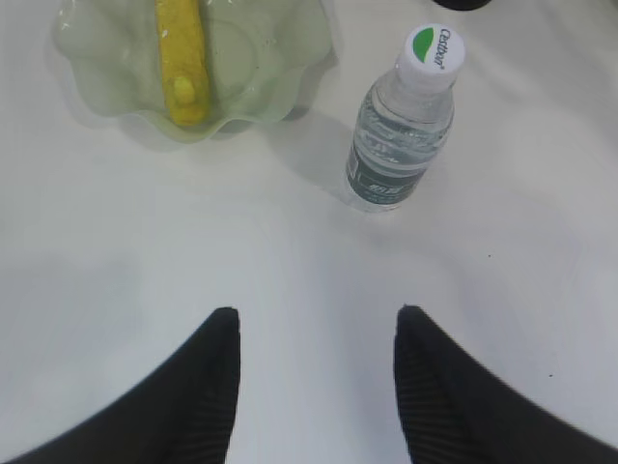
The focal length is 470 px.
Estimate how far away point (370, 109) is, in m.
0.290
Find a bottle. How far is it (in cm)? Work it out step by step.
Location: (398, 135)
Edge pixels: (365, 95), (447, 137)
Size in pixels = √((447 − 365)² + (137 − 95)²) = 92 px
Physical size ≈ 5.6 cm
Depth = focal length × physical size ÷ size in pixels = 470 × 5.6 ÷ 92 = 28.6 cm
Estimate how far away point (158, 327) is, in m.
0.361
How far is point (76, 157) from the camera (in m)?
0.406
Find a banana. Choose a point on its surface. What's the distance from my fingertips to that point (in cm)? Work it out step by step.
Where the fingertips would meet: pixel (318, 341), depth ≈ 12.0 cm
Banana: pixel (182, 49), depth ≈ 39.7 cm
Ahead = object depth − fingertip depth = 39.7 − 12.0 = 27.7 cm
Right of the fingertips ≈ -10.9 cm
Down from the fingertips ≈ -17.0 cm
Straight-line distance = √(ahead² + right² + down²) = √(27.7² + (-10.9)² + (-17.0)²) = 34.3 cm
